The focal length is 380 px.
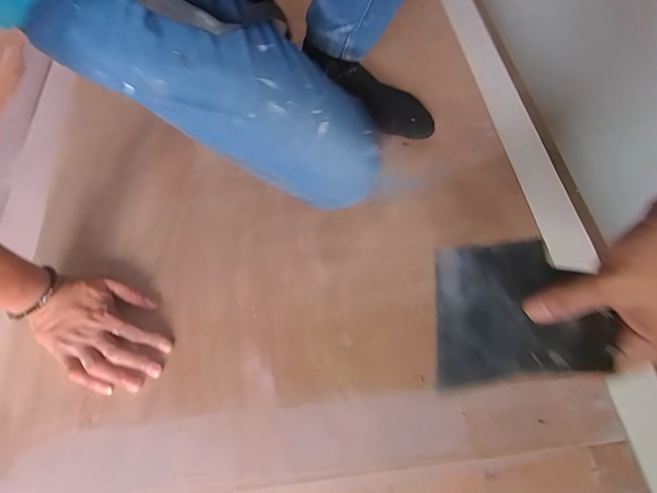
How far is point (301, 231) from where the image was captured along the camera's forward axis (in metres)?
0.542

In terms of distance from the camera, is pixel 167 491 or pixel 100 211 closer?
pixel 167 491

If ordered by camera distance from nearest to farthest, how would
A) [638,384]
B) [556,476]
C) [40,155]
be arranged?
[556,476] → [638,384] → [40,155]

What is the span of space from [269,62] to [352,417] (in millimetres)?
396

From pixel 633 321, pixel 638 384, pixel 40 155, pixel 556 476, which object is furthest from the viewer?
pixel 40 155

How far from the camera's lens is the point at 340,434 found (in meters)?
0.422

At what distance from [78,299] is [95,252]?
0.297ft

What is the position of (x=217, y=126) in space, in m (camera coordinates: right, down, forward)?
(-0.119, -0.128, 0.409)

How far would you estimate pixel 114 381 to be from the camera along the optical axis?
1.430 ft

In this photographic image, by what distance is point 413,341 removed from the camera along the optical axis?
47.3cm

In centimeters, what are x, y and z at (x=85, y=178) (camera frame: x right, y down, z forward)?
(-37.4, -10.5, 58.4)

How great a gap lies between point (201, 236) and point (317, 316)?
199mm

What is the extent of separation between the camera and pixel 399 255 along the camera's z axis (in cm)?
52.2

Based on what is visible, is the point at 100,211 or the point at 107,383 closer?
the point at 107,383

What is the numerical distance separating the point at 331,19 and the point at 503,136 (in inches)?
12.52

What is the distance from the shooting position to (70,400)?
0.438 meters

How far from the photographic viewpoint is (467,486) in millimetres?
395

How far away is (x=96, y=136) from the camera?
2.036ft

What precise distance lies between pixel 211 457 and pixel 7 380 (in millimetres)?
263

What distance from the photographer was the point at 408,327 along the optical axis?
48.2 cm

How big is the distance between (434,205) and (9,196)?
62.4cm

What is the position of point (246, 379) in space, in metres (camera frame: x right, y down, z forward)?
(-0.098, 0.158, 0.451)
